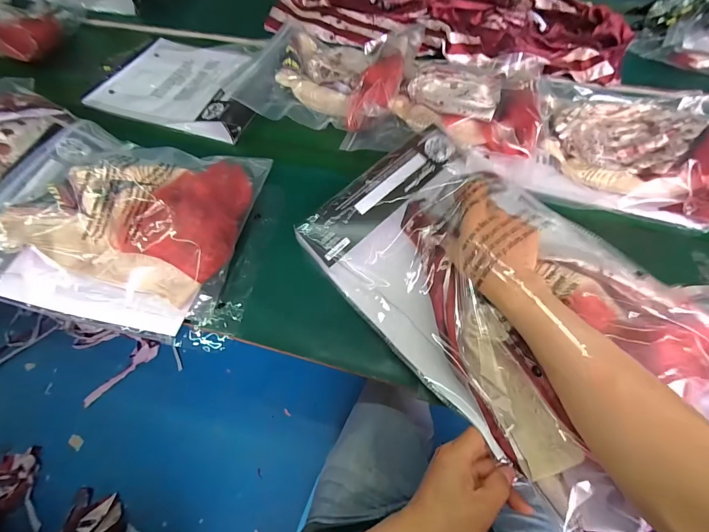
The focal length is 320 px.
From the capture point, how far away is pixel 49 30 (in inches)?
32.03

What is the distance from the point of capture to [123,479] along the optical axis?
1.04m

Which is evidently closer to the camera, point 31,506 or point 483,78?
point 483,78

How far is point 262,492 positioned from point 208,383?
396 millimetres

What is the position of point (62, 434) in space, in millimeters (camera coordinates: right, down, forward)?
(-1001, 578, 1113)

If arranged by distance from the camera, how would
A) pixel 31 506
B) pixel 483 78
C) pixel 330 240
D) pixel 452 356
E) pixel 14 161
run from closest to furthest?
1. pixel 452 356
2. pixel 330 240
3. pixel 14 161
4. pixel 483 78
5. pixel 31 506

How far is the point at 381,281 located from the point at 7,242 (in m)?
0.52

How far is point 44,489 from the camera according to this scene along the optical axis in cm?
98.9

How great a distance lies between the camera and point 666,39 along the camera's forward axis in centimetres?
73.1

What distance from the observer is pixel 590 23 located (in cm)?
79.3

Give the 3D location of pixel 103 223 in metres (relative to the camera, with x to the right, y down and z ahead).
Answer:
(-0.378, -0.064, 0.489)

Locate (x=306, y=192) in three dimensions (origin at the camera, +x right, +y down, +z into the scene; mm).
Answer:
(-83, -129, 566)

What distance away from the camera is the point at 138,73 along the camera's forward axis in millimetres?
783

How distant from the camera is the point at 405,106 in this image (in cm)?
66.7

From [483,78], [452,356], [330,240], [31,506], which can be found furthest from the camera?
[31,506]

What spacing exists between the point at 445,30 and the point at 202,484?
1418 mm

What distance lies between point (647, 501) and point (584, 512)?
2.51 inches

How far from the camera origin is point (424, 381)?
1.264 ft

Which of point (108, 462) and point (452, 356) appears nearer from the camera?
point (452, 356)

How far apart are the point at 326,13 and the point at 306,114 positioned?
14.86 inches

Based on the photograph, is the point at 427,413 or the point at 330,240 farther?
the point at 427,413

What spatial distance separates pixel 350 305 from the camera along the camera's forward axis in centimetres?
46.8

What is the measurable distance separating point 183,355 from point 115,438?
1.096ft
